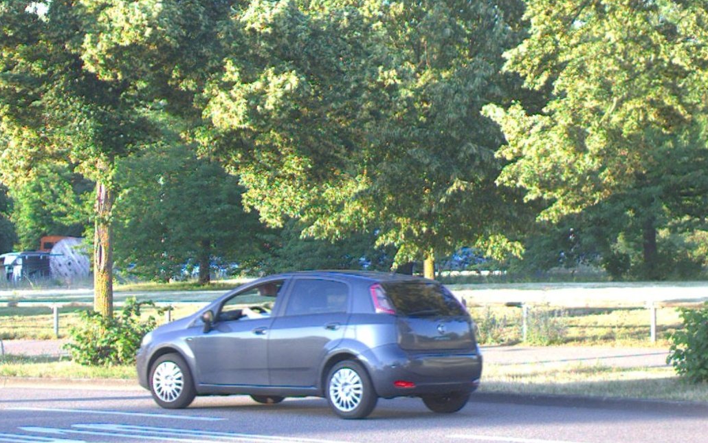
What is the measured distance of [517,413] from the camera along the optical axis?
24.2m

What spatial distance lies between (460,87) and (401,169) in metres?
4.43

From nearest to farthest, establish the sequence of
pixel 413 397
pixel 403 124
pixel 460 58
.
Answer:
1. pixel 413 397
2. pixel 403 124
3. pixel 460 58

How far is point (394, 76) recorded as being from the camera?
33.0 m

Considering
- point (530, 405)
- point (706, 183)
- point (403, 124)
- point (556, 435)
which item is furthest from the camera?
point (706, 183)

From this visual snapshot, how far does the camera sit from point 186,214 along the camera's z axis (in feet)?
255

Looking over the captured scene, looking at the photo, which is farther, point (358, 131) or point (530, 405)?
point (358, 131)

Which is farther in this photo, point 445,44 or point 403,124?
point 445,44

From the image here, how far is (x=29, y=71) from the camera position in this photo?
109 feet

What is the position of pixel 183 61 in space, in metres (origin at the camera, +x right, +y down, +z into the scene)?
(-2.43, -2.27, 33.64)

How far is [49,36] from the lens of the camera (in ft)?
107

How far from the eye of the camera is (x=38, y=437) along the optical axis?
20707 millimetres

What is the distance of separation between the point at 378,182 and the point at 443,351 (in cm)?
1171

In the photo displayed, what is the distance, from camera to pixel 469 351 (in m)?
23.1

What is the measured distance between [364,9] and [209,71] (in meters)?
2.48

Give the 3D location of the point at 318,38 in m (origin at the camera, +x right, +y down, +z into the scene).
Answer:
(-0.49, -2.49, 32.44)

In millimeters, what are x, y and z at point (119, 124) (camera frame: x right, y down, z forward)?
(-3323, -1366, 33294)

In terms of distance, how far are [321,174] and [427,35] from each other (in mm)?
5869

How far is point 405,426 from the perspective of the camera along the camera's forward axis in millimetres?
22519

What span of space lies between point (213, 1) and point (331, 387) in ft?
33.3

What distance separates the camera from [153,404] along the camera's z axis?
25.2 m

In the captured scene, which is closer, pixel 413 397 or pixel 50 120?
pixel 413 397

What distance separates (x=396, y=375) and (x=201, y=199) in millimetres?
55257
